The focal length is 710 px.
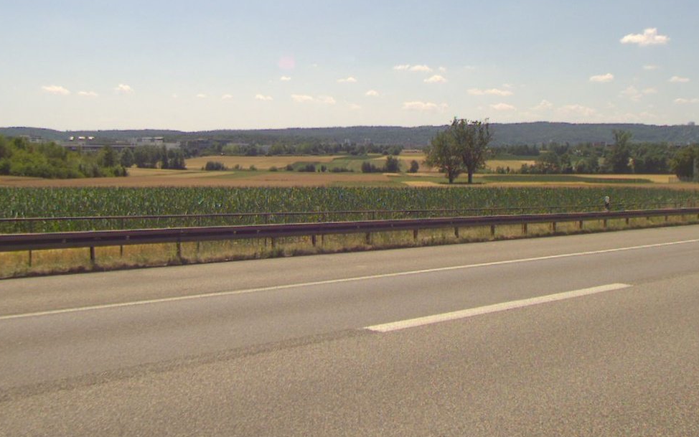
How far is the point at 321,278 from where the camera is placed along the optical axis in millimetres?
12074

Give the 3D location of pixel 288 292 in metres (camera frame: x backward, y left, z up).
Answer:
(-10.52, 0.92, -1.04)

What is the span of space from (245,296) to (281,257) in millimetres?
5820

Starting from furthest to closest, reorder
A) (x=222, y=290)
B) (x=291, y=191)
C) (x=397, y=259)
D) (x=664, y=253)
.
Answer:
(x=291, y=191), (x=664, y=253), (x=397, y=259), (x=222, y=290)

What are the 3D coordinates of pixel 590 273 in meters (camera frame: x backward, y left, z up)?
(-13.11, -4.26, -0.92)

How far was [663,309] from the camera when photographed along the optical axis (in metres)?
9.32

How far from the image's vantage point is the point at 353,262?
49.0ft

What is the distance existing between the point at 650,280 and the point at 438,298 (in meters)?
4.37

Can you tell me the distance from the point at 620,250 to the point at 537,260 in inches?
144

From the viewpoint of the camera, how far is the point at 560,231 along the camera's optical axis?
84.3 ft

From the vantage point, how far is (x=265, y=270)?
13.4 meters

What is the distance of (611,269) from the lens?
13957 millimetres

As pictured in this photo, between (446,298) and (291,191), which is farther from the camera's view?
(291,191)

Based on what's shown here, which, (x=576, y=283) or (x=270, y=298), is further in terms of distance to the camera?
(x=576, y=283)

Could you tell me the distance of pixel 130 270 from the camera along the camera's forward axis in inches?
524

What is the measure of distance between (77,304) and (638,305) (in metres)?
7.31

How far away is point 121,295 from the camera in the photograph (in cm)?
999

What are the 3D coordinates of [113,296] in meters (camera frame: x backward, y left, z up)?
(-9.99, 3.38, -1.07)

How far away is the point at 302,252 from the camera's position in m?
17.1

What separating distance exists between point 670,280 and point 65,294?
9698 millimetres

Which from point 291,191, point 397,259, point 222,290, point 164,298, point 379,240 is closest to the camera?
point 164,298

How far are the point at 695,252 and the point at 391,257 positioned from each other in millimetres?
7465

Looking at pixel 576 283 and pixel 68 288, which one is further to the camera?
pixel 576 283
